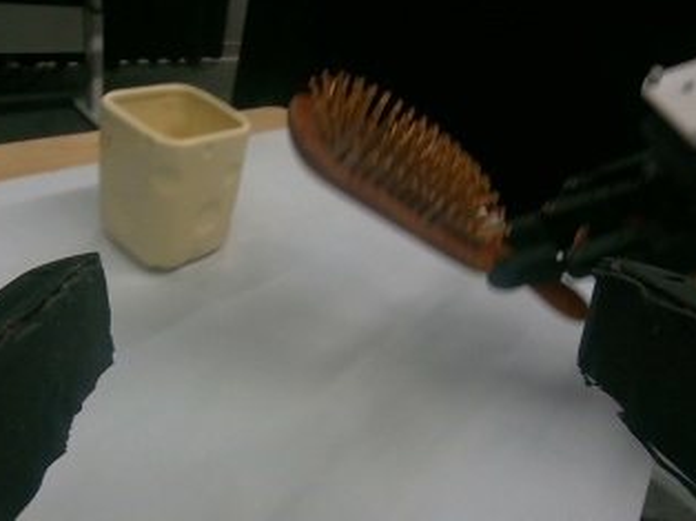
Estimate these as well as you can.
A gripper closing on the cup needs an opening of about 3.9 inches.
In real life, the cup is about 5.4 inches long.
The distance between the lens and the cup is 12.1 inches.
